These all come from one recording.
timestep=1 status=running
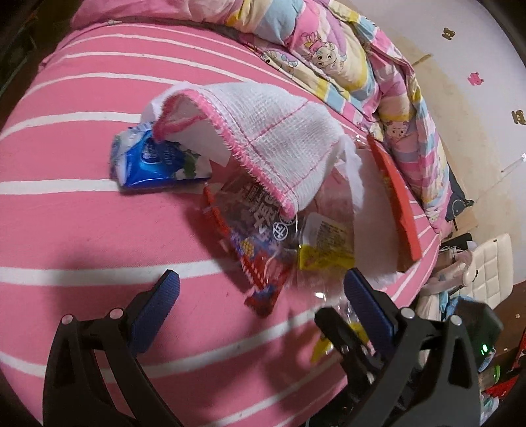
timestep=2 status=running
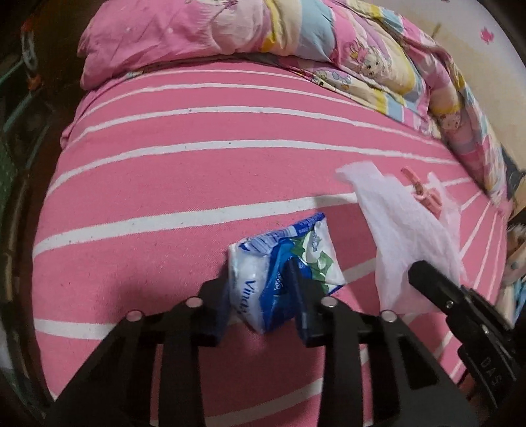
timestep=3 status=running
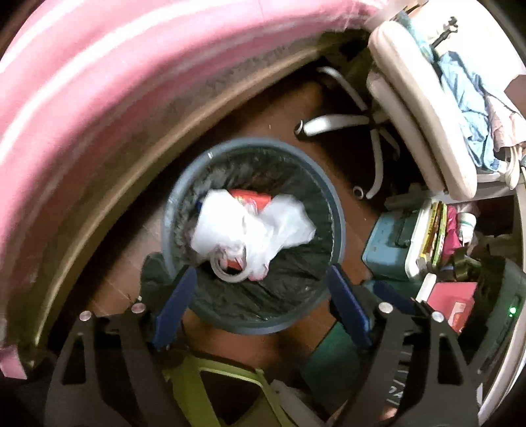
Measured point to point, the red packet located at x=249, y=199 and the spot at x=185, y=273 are 33.2 centimetres apart.
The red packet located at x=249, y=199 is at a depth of 42.4 centimetres.
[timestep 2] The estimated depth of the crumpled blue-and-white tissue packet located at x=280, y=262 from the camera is 11.1 centimetres.
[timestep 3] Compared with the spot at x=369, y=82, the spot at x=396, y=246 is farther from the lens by 26.9 centimetres.
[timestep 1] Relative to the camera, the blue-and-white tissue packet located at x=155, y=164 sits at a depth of 12.6 centimetres.
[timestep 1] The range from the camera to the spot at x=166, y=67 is 18.3 centimetres.
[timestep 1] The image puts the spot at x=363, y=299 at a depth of 8.9 centimetres.
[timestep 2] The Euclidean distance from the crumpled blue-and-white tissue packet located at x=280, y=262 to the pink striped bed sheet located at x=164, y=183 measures 9.8 centimetres.
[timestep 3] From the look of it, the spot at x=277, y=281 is 37.6 centimetres from the camera.
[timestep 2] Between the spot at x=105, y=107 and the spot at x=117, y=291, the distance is 22.5 centimetres.
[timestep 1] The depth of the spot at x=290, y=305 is 16.6 centimetres.
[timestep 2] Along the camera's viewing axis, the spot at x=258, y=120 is 20.3 centimetres out.
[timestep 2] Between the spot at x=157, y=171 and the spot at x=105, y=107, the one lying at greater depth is the spot at x=105, y=107.
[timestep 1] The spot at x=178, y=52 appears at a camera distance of 20.6 centimetres.
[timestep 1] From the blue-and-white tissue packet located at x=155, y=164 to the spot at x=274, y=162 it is 8.3 centimetres.
